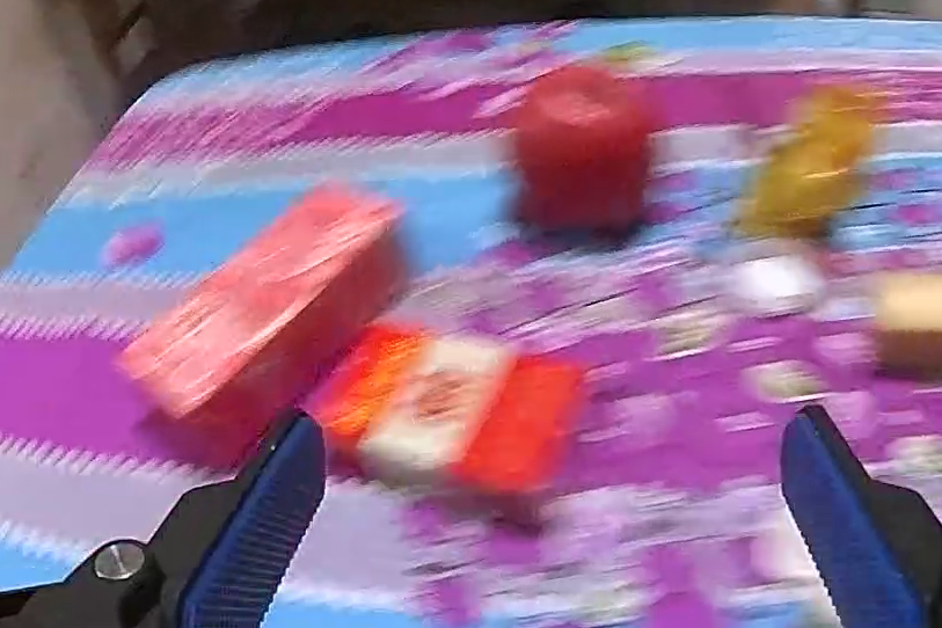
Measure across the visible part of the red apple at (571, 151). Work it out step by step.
Physical span ≈ 6.7 cm
Edges: (506, 149), (656, 154)
Span in pixels = √((656 - 506)² + (154 - 149)²) = 150 px
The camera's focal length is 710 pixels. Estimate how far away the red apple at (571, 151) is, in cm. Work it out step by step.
Depth = focal length × physical span / span in pixels = 710 × 6.7 / 150 = 31.7 cm
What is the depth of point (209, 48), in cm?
170.4
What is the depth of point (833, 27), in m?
0.52
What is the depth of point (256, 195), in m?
0.38
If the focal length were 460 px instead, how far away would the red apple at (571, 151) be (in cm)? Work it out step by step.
Depth = focal length × physical span / span in pixels = 460 × 6.7 / 150 = 20.5 cm
